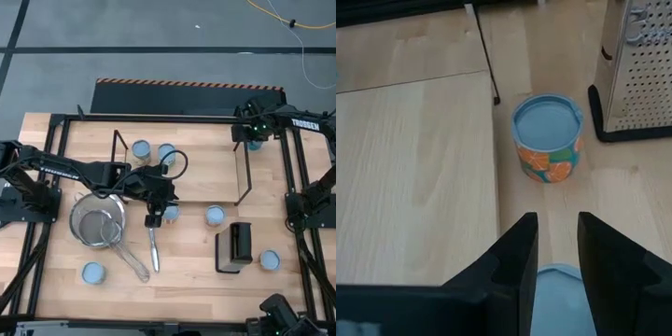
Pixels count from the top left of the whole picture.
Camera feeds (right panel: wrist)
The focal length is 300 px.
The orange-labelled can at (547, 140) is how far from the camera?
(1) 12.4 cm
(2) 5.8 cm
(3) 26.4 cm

3

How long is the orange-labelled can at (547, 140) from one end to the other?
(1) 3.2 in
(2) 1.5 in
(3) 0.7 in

1

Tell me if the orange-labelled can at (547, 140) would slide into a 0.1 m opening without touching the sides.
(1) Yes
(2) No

1

